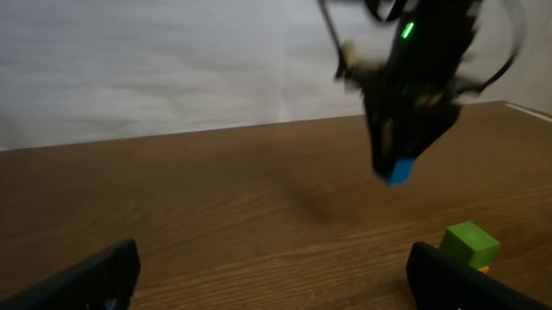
**Must the jaws be moved left so they line up with the green cube near 468,244? Write 1 for yes and 0 for no.**
0

**If I'm looking through this camera, how far away is the green cube near 468,244, in centimeters? Just the number.**
21

